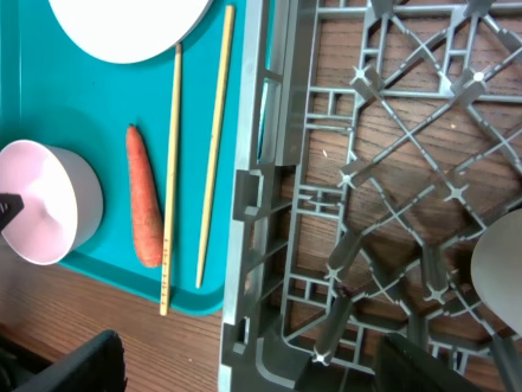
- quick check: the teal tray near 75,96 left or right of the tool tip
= left
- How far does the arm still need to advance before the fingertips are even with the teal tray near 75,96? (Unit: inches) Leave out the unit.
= 12.6
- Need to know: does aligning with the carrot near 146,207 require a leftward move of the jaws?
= yes
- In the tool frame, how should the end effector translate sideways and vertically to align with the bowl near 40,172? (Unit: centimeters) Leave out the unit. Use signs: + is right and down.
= (-21.9, 5.7)
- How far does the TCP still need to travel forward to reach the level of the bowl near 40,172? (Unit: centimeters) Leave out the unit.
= 30.5
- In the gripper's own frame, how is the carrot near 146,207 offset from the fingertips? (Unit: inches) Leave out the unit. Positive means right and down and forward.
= (-3.7, 2.7, 9.5)
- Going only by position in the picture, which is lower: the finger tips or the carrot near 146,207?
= the finger tips
